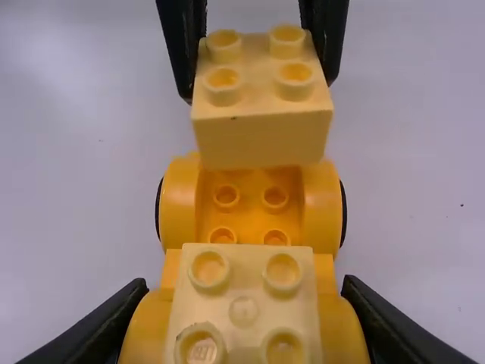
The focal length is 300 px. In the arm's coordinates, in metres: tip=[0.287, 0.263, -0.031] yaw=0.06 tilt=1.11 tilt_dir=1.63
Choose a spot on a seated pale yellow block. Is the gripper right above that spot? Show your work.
Seated pale yellow block: at (242, 296)
Going straight down, the gripper lands at: (245, 294)
Error right in the picture: about -0.001 m
Error up in the picture: about -0.010 m
Picture right, in the arm's axes = (cos(yaw), sin(yaw)) = (cos(0.06), sin(0.06)) = (0.998, 0.060)
Picture up, in the arm's axes = (-sin(yaw), cos(yaw)) = (-0.060, 0.998)
Move = error right * picture right + error up * picture up = -0.001 * (0.998, 0.060) + (-0.010) * (-0.060, 0.998) = (0.000, -0.010) m
Goal = tip + move = (0.287, 0.263) + (0.000, -0.010) = (0.287, 0.253) m
Distance to move = sqrt(0.000^2 + (-0.010)^2) = 0.010 m
Lined up (within 0.02 m)? 0.010 < 0.02, so yes
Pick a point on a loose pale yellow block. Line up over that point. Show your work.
Loose pale yellow block: at (261, 136)
Going straight down, the gripper lands at: (245, 294)
Error right in the picture: about 0.004 m
Error up in the picture: about 0.022 m
Picture right, in the arm's axes = (cos(yaw), sin(yaw)) = (cos(0.06), sin(0.06)) = (0.998, 0.060)
Picture up, in the arm's axes = (-sin(yaw), cos(yaw)) = (-0.060, 0.998)
Move = error right * picture right + error up * picture up = 0.004 * (0.998, 0.060) + 0.022 * (-0.060, 0.998) = (0.003, 0.022) m
Goal = tip + move = (0.287, 0.263) + (0.003, 0.022) = (0.290, 0.285) m
Distance to move = sqrt(0.003^2 + 0.022^2) = 0.022 m
Lined up to begin with (within 0.02 m)? 0.022 >= 0.02, so no
